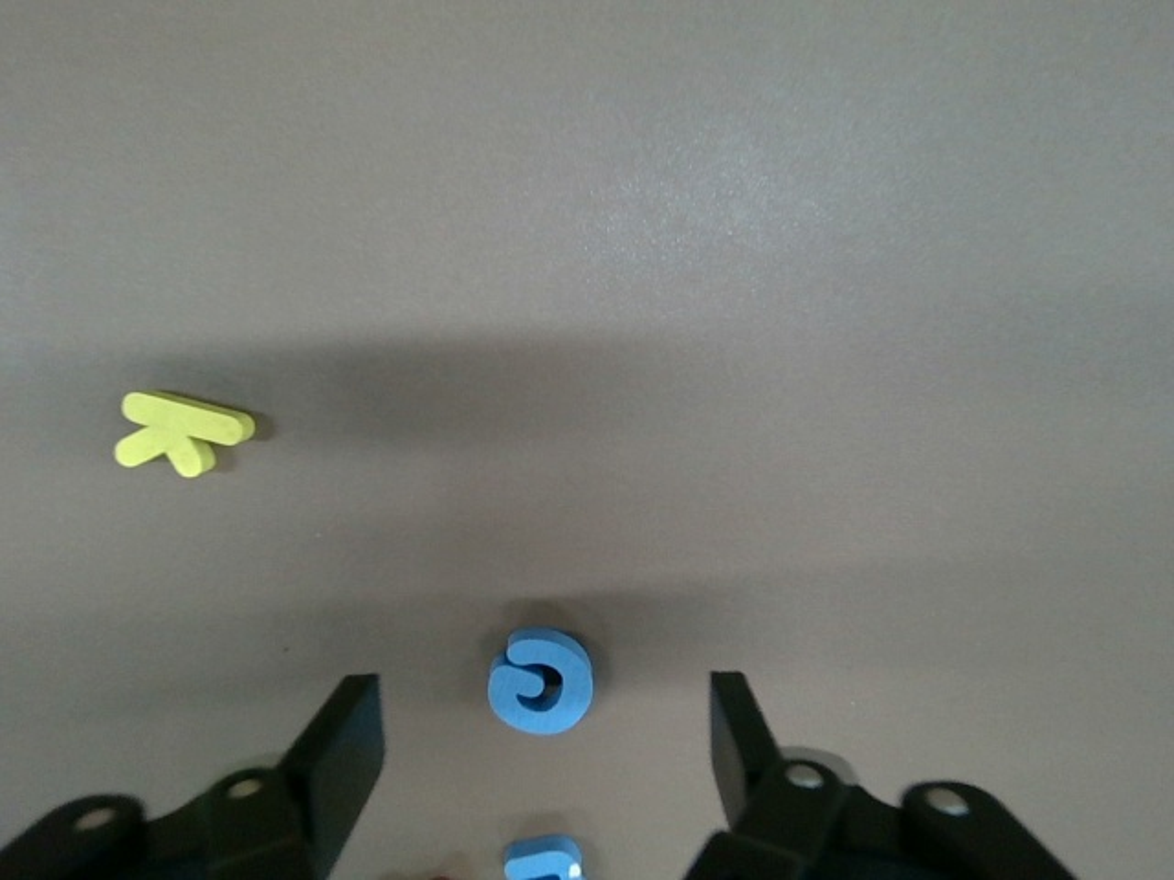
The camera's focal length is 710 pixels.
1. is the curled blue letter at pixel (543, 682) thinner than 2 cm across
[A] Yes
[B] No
B
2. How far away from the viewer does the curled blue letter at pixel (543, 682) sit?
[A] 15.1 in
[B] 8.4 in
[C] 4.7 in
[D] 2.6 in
B
